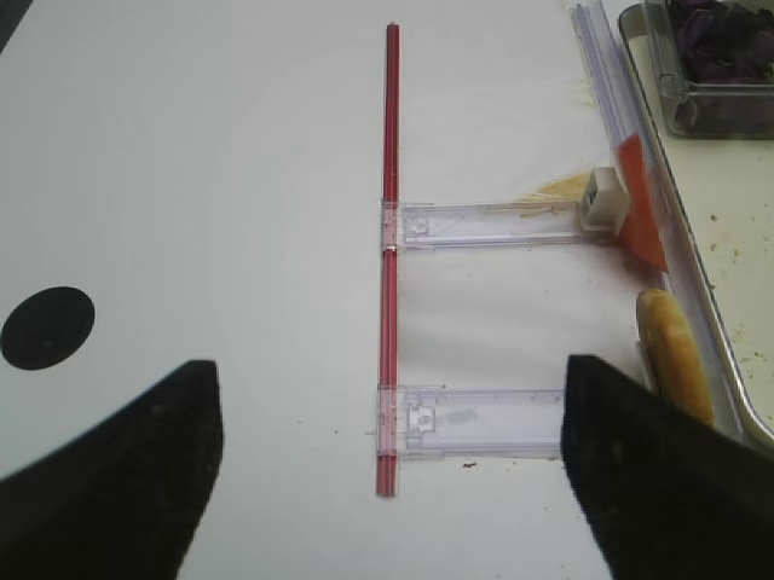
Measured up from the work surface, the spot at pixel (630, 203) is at 45 mm.
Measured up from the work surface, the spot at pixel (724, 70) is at 32 mm.
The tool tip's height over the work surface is 214 mm.
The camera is 330 mm above the work surface.
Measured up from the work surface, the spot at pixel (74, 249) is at 0 mm.
